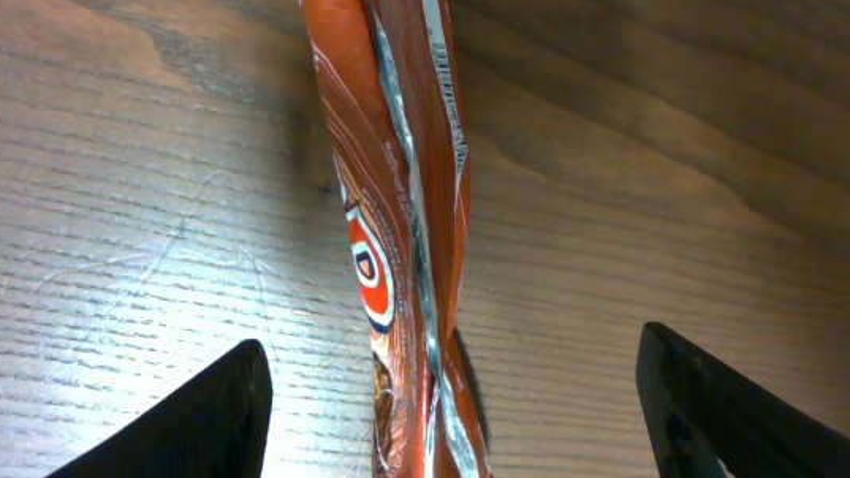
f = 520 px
How much space is there between your fingertips and the snack packet at (398, 144), in cm? -> 4.6
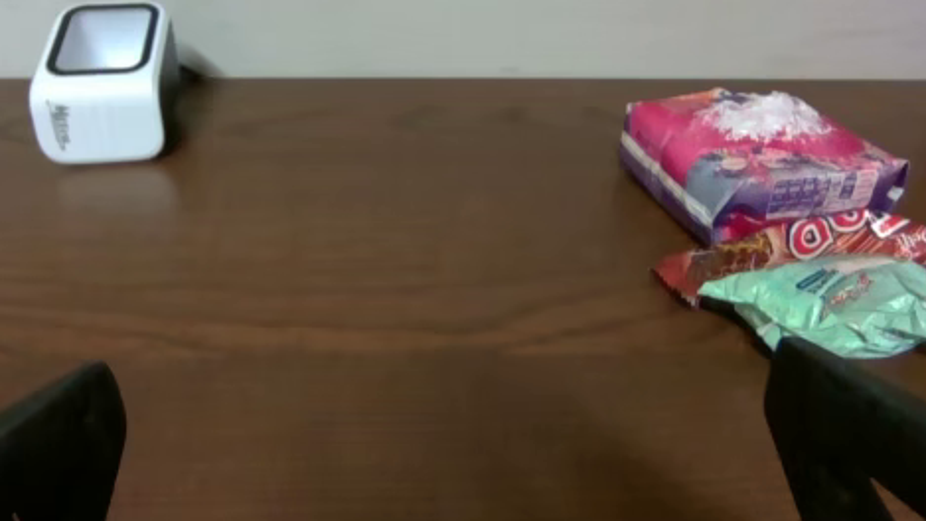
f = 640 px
How much space is there between your fingertips and the teal snack packet at (865, 304), in cm? -> 30.2
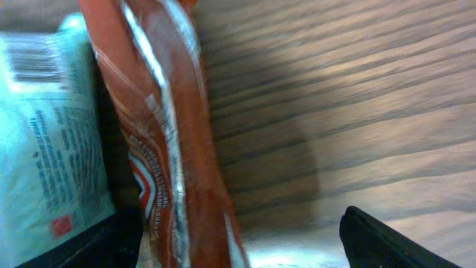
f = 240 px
How much space is there between your fingertips and the pale green packet at (55, 196), in cm? -> 6.1
